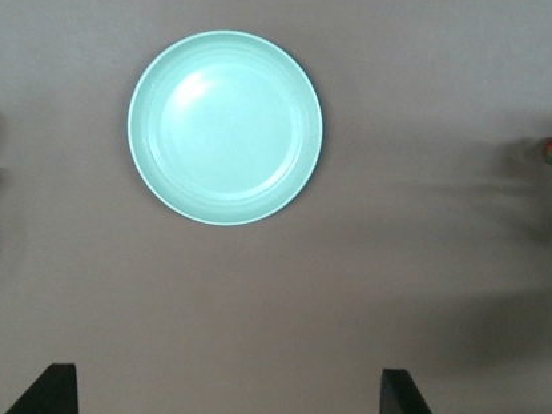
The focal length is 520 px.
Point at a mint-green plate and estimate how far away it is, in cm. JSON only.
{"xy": [224, 116], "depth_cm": 54.4}
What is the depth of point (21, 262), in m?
0.580
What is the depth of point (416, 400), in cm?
12.9
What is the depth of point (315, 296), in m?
0.597
